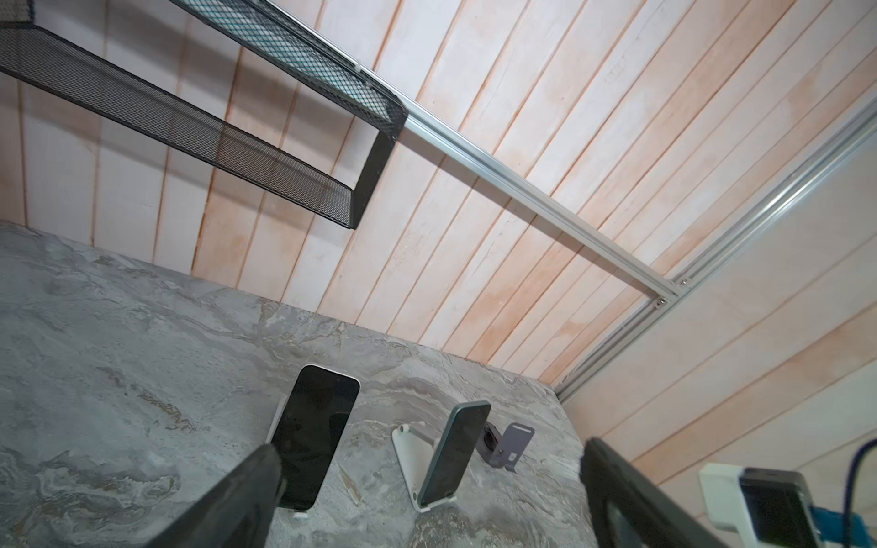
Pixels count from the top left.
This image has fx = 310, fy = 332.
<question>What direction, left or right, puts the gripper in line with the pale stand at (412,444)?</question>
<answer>Easy: left.</answer>
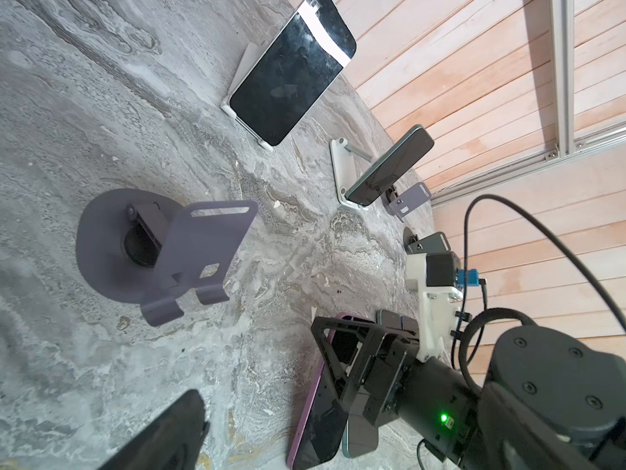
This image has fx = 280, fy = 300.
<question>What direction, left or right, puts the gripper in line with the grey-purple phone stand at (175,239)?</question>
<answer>Easy: left.</answer>
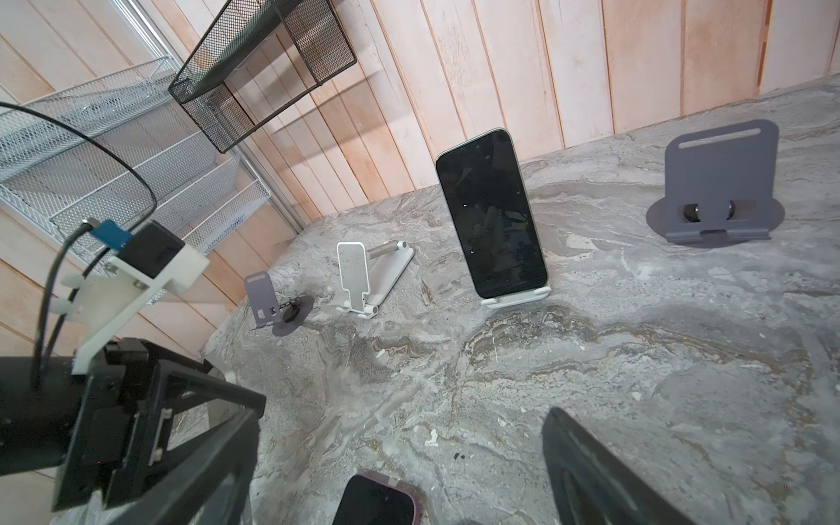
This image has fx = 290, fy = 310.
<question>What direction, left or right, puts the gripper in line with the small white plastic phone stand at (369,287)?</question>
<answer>Easy: left.</answer>
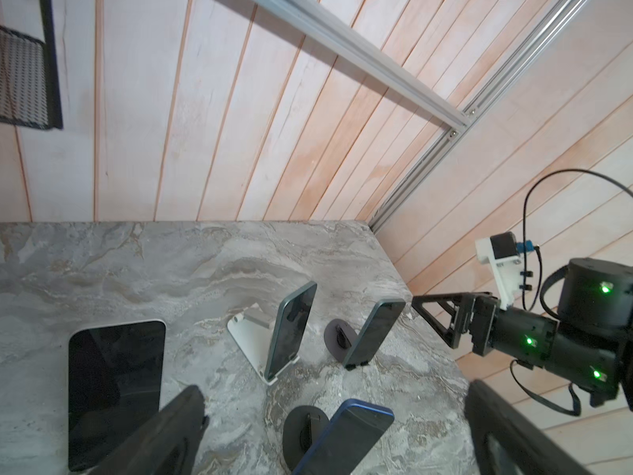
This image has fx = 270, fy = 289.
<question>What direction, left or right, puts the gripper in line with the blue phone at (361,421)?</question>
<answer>Easy: right.</answer>
